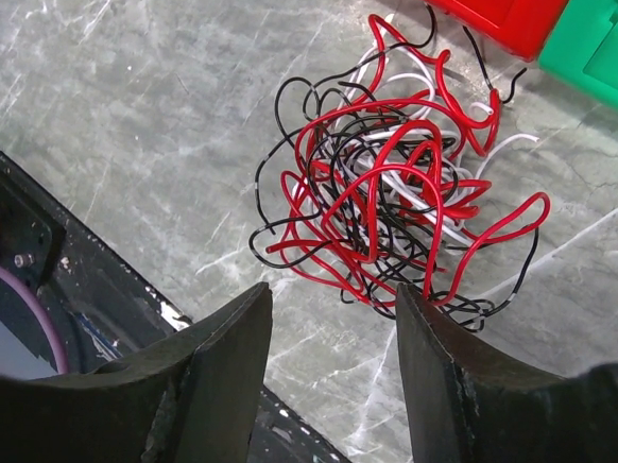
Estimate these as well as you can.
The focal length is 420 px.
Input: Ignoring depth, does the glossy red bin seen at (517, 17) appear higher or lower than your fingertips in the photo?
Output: higher
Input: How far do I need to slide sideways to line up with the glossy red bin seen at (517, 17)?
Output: 6.3 centimeters to the right
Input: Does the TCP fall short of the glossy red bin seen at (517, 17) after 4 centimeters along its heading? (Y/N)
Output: Y
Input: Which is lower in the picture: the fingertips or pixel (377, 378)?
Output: pixel (377, 378)
